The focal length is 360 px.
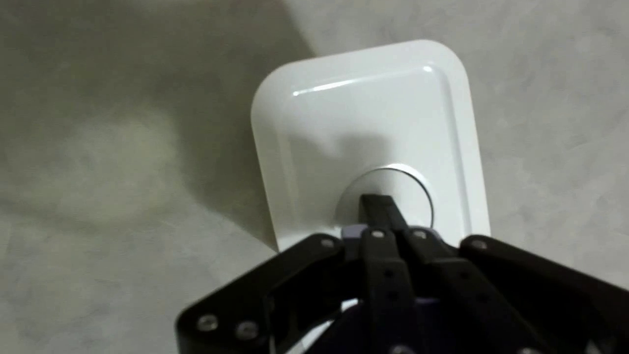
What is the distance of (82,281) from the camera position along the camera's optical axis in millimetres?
301

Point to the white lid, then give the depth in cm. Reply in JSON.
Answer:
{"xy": [358, 113], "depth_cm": 16.1}

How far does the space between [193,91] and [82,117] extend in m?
0.088

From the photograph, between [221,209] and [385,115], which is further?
[221,209]

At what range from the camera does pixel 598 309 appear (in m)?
0.092

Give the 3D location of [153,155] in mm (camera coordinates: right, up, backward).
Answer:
(-135, 19, -299)

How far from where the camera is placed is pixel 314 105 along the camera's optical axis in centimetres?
15.7

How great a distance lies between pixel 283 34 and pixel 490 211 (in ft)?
0.872

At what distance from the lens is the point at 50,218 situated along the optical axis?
0.953 ft

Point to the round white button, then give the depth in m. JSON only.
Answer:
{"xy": [403, 185], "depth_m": 0.171}

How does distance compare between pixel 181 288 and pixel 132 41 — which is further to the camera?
pixel 181 288

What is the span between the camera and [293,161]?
0.159m

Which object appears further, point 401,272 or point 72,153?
point 72,153

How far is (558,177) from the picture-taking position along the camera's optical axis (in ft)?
1.245

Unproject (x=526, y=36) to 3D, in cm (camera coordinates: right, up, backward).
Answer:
(20.6, 13.9, -35.2)

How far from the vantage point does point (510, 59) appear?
35.2 cm

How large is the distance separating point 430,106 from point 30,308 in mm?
344

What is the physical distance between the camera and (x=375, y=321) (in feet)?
0.255

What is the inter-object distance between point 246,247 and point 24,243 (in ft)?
0.573
